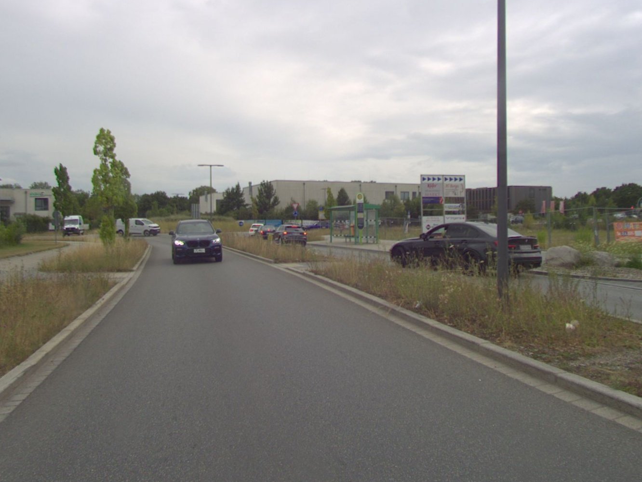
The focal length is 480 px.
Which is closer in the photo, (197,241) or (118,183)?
(197,241)

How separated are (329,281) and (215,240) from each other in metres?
8.90

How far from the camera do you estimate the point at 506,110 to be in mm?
6740

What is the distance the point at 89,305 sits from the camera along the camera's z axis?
8.31m

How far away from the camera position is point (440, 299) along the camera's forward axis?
6868 millimetres

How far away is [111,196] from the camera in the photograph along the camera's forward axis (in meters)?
22.2

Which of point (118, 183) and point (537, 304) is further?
point (118, 183)

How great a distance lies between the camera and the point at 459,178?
2149 centimetres

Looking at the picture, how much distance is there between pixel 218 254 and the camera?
18.6 meters

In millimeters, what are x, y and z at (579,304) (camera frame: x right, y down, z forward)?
(3281, 780, 6359)

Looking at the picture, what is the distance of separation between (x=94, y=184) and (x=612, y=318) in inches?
850

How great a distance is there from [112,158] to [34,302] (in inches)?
651

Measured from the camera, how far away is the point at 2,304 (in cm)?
742

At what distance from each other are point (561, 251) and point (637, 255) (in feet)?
6.12

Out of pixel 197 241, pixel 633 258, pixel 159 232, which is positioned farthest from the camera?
pixel 159 232

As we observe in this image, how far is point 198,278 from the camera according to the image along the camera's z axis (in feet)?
44.2

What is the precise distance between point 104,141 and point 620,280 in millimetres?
21184

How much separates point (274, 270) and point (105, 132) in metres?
13.2

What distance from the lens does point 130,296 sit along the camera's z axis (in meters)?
10.1

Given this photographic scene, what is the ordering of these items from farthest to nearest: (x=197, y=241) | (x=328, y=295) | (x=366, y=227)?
1. (x=366, y=227)
2. (x=197, y=241)
3. (x=328, y=295)

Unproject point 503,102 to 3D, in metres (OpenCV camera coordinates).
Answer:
(2.56, -1.90, 6.84)

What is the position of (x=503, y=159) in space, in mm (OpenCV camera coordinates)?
(2525, -1096, 6803)

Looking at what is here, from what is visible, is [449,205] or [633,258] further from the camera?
[449,205]
